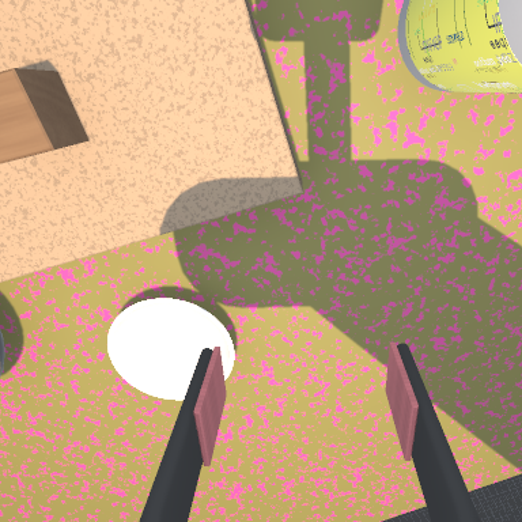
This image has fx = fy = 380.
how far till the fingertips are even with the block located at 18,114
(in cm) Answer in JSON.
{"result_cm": 5.3}

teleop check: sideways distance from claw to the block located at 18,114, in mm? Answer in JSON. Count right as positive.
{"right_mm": -105}

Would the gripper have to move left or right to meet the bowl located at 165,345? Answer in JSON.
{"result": "left"}

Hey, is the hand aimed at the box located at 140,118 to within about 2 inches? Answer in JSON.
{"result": false}

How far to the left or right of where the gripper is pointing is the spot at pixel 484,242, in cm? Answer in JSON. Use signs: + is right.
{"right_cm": 10.9}

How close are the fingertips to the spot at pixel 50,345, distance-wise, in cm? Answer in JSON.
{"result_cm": 21.1}

